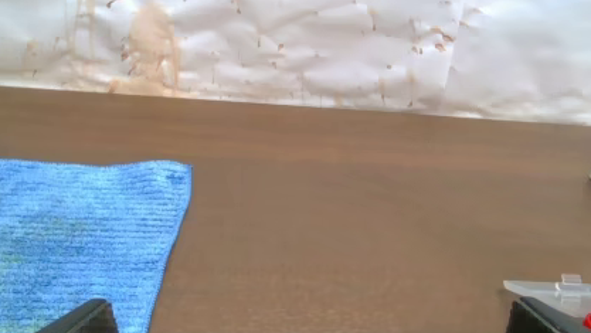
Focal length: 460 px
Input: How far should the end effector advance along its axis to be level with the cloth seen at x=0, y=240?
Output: 191 mm
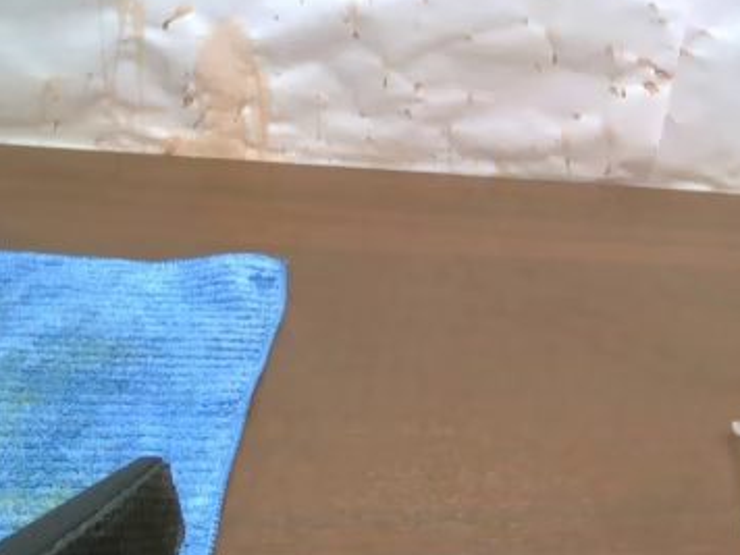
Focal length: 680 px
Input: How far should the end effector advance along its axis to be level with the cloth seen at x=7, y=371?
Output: 191 mm
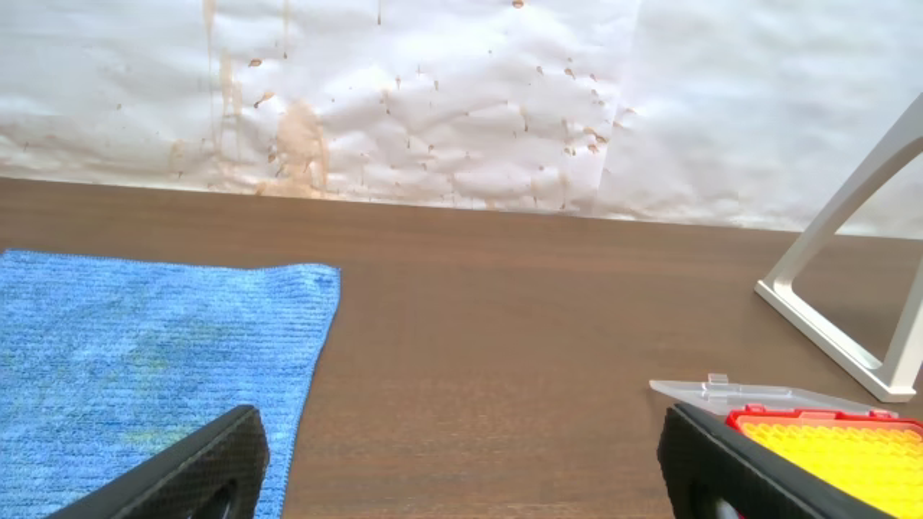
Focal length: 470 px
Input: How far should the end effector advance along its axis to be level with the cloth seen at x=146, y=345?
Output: 191 mm
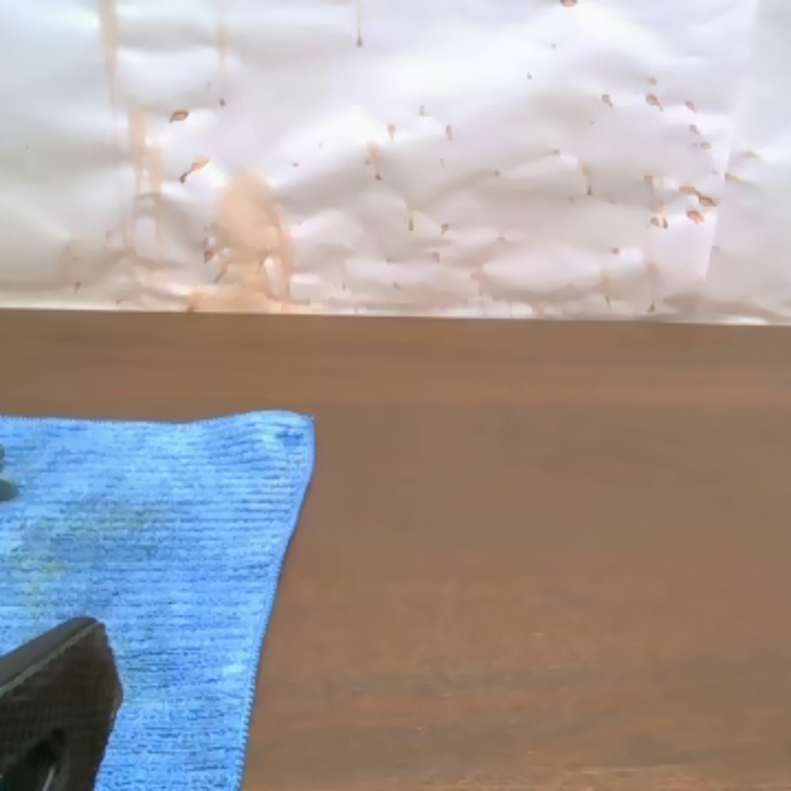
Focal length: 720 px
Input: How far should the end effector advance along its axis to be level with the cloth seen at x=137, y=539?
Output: 207 mm
